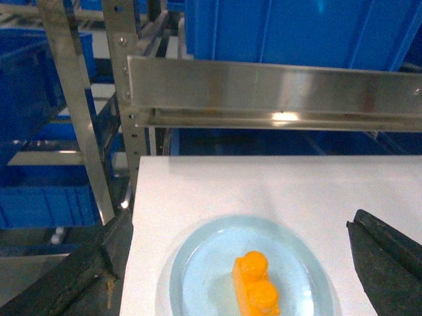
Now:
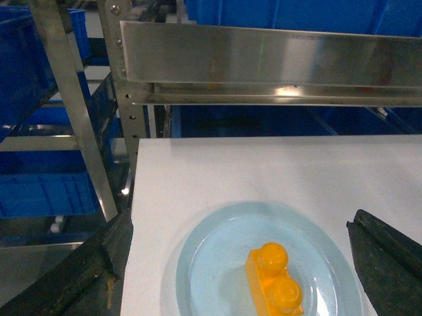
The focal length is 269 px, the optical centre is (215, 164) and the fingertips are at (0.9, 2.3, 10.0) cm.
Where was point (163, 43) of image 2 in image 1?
[164, 75]
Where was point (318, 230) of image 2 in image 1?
[299, 241]
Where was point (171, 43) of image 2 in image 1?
[171, 75]
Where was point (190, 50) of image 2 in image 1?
[189, 81]
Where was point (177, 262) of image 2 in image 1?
[171, 269]
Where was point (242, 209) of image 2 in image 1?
[231, 221]
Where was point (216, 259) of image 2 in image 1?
[206, 266]
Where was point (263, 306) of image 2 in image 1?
[246, 307]
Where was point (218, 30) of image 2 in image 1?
[213, 64]
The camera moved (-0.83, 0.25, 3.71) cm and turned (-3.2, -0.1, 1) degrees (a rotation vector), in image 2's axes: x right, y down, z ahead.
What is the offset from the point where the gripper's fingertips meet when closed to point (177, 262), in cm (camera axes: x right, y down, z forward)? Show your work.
Same point in image 1: (171, 269)
Lens distortion: small
Corrected for the turn = (171, 269) rotated by (3.2, 0.1, -1) degrees = (174, 253)
Shift in y = 253 - 262 = -9 px, too small to triangulate
Depth ≈ 26.7 cm
Right of the camera = (x - centre x) * depth / focal length = (177 - 215) * 26.7 / 269 = -3.8 cm
Down from the camera = (y - centre y) * depth / focal length = (262 - 164) * 26.7 / 269 = 9.7 cm
Offset = (right, down, depth) - fingertips = (-3.8, 9.7, 26.7) - (0.9, 2.3, 10.0) = (-4.7, 7.4, 16.7) cm
Between the fingers? no
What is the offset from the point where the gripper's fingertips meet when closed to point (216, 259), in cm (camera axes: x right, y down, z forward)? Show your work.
Same point in image 1: (206, 266)
Lens distortion: small, but there's too little parallax to triangulate reliably
Depth ≈ 28.7 cm
Right of the camera = (x - centre x) * depth / focal length = (216 - 215) * 28.7 / 269 = 0.1 cm
Down from the camera = (y - centre y) * depth / focal length = (259 - 164) * 28.7 / 269 = 10.1 cm
Offset = (right, down, depth) - fingertips = (0.1, 10.1, 28.7) - (0.9, 2.3, 10.0) = (-0.8, 7.8, 18.7) cm
Between the fingers? no
